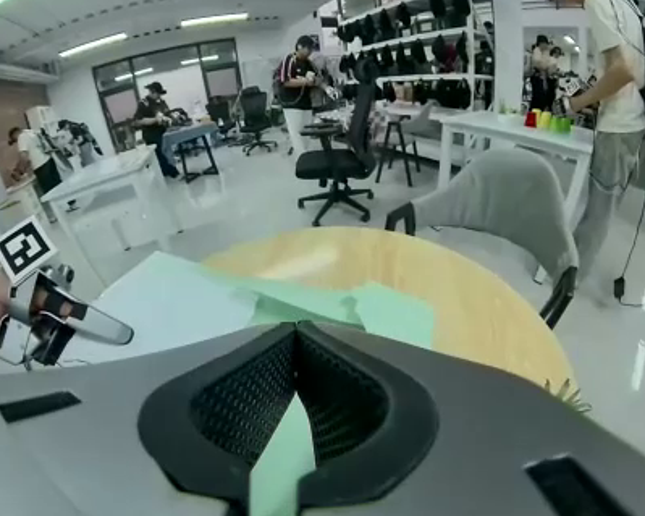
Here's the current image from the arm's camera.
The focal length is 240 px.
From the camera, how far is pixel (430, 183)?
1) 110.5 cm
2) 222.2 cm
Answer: 2)
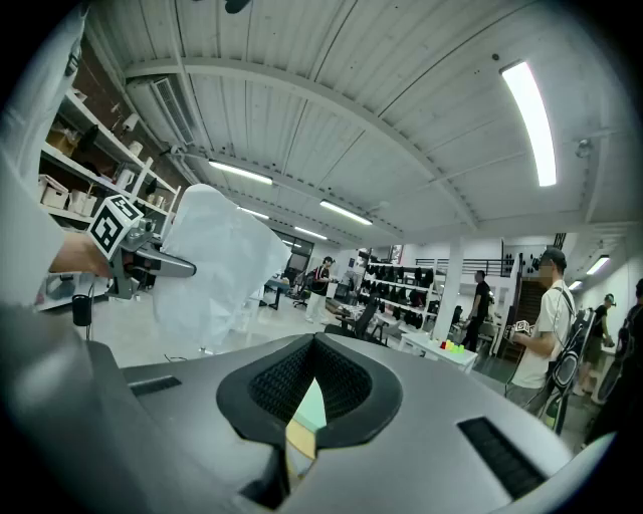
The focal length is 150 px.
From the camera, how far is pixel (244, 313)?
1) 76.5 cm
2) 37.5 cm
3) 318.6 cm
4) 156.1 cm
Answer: 4)
